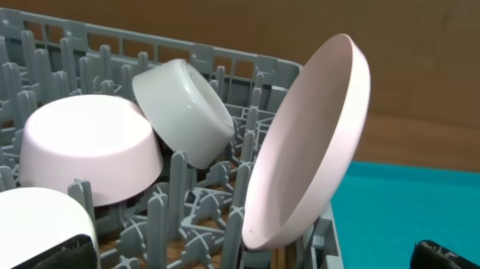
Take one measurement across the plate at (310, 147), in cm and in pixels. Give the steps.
True size ≈ 14.8 cm
Edge pixels: (261, 249), (355, 46)
Size in the image = √((355 − 261)² + (249 − 46)²) = 224 px
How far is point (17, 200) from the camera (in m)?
0.150
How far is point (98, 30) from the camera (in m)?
0.473
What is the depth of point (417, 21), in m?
0.549
